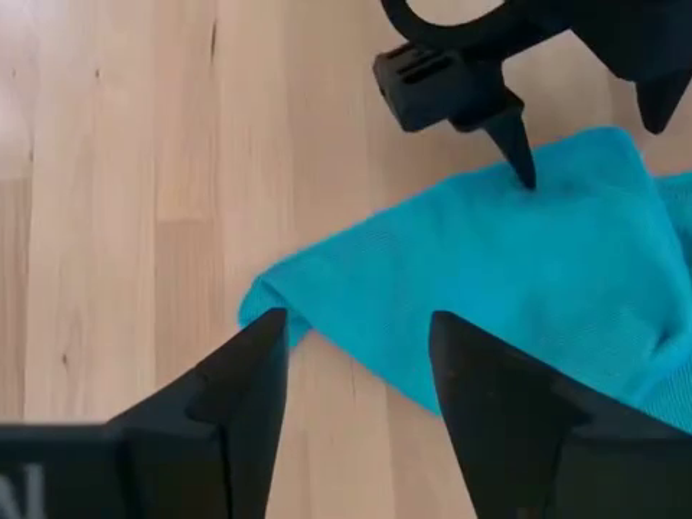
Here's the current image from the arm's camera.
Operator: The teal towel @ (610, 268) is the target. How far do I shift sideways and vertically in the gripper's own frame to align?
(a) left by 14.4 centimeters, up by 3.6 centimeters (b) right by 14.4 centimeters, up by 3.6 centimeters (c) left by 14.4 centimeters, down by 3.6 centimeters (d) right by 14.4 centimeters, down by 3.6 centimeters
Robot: d
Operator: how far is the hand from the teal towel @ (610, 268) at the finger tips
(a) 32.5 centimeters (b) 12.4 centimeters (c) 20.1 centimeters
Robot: c
